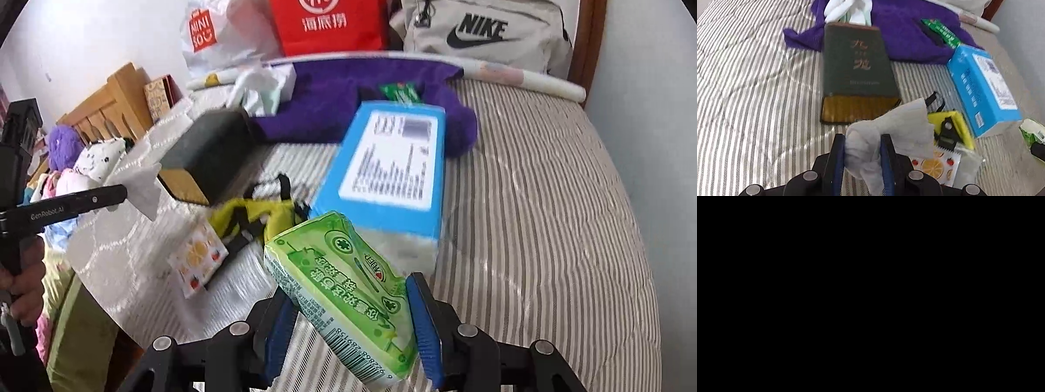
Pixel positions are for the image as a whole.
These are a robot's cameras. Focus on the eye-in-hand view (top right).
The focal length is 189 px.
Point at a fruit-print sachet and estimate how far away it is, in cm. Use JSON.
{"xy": [935, 164], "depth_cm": 18.9}
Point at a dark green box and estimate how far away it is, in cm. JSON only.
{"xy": [856, 72], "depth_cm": 19.1}
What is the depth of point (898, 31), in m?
0.355
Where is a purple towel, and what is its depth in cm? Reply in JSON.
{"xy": [896, 26], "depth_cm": 36.7}
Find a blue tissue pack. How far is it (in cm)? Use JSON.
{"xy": [983, 90], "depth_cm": 24.4}
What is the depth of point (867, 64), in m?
0.202
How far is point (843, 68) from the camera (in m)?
0.191
